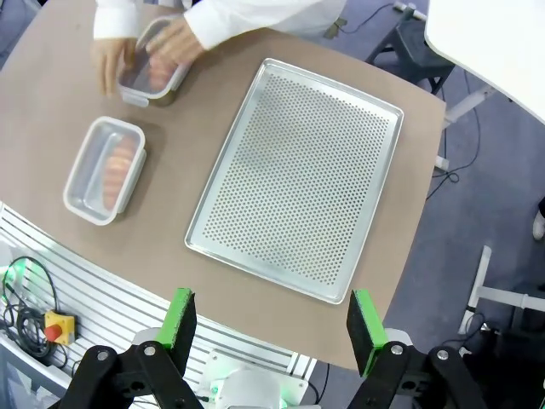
> which is nearer, the point at column 209, row 306 or the point at column 492, row 21
I'd say the point at column 209, row 306.
> which is nearer, the point at column 159, row 305 or the perforated metal tray seen at column 298, row 175
I'd say the perforated metal tray seen at column 298, row 175.
> which is nearer, the point at column 427, row 233 or the point at column 370, row 165
I'd say the point at column 370, row 165.
> What's the range from the camera to the point at column 382, row 109?
58.2 cm or so.
> From where this photo was taken, how far away is the point at column 251, row 238?
About 55.2 cm from the camera.
> How far is the point at column 370, row 165 located from the perforated metal tray seen at column 298, row 175?
About 14.1 cm apart.
> If you measured straight from the point at column 159, row 305 to the point at column 492, row 21 with a ruler, what would you get?
Just about 122.8 cm.
